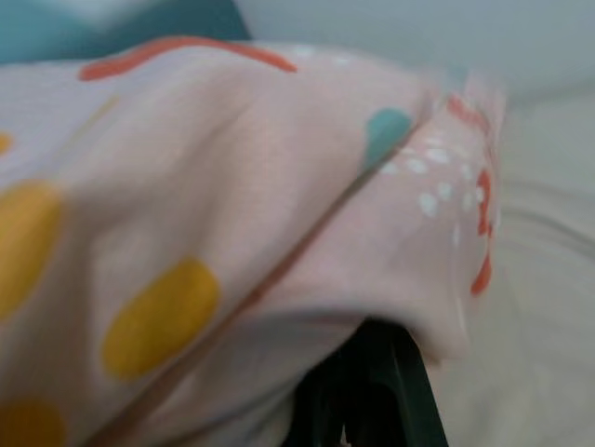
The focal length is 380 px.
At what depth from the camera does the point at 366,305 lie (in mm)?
62

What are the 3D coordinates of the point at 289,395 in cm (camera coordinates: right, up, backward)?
(-0.1, -3.1, -6.4)

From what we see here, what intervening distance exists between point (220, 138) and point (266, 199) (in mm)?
12

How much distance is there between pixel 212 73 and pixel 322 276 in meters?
0.04

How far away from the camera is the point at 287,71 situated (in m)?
0.07

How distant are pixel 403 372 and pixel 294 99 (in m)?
0.05

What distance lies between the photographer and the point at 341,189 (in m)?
0.07

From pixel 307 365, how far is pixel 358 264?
0.74 inches

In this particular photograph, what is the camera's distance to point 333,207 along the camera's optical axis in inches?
2.70

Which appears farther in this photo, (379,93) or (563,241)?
(563,241)

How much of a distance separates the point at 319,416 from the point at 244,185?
0.04 metres

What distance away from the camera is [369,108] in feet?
0.27

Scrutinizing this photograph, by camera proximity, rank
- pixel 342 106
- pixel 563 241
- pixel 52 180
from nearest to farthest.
pixel 52 180, pixel 342 106, pixel 563 241

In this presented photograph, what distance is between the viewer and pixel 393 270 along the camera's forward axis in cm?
6.6

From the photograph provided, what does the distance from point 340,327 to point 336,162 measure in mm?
29

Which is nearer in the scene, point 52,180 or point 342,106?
point 52,180

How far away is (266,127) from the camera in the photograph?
63 millimetres

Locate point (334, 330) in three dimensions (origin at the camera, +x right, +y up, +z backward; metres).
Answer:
(0.006, -0.019, -0.063)

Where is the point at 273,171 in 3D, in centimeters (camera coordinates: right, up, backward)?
(-0.4, 0.7, -6.1)

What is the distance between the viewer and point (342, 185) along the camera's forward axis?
67 mm

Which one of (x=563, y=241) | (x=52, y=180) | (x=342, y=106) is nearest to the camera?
(x=52, y=180)

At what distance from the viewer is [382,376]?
0.06 meters
